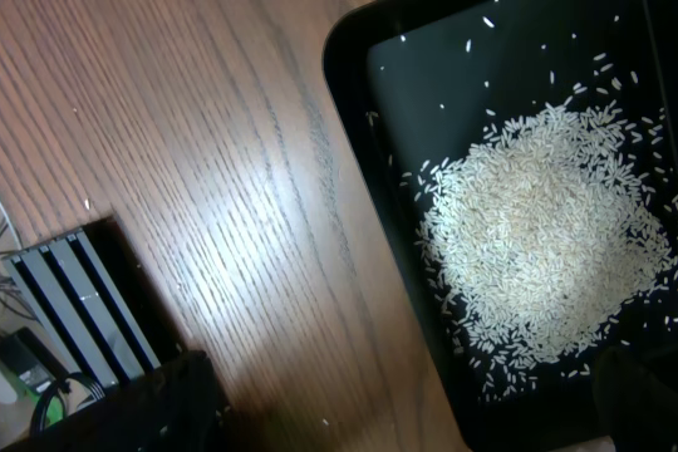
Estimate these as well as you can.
Prompt: does the shallow black rectangular bin at (664, 39) fall within 20 centimetres of gripper tips
A) No B) Yes
Response: A) No

